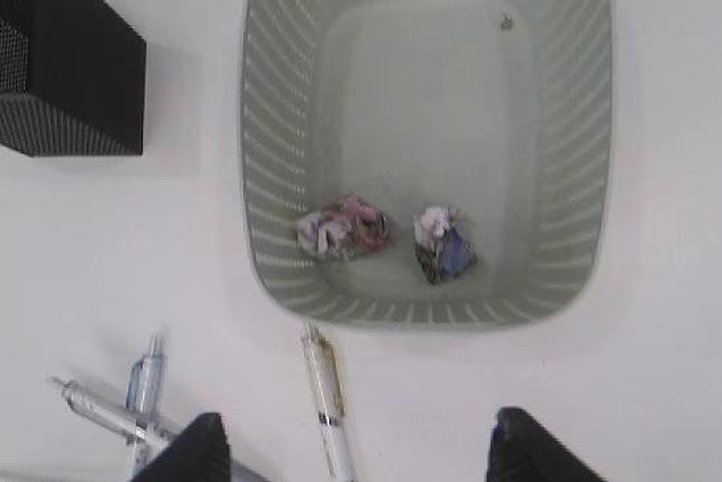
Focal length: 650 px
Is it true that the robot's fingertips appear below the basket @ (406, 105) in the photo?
yes
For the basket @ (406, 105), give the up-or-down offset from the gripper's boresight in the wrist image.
1.7 cm up
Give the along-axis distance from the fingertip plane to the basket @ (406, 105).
27.7 cm
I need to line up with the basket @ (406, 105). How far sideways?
3.4 cm right
